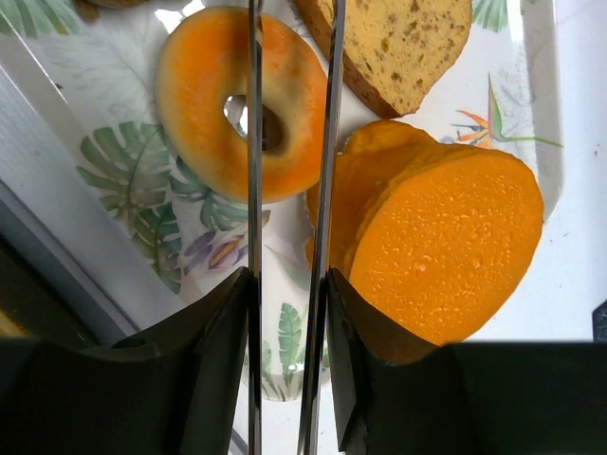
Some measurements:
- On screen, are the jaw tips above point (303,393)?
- yes
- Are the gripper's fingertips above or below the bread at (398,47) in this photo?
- below
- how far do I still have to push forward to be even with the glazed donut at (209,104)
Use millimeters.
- 66 mm
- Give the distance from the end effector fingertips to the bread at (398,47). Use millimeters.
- 140 mm
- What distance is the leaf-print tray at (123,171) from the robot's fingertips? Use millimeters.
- 111 mm
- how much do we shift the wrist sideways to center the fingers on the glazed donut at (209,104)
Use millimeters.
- left 36 mm
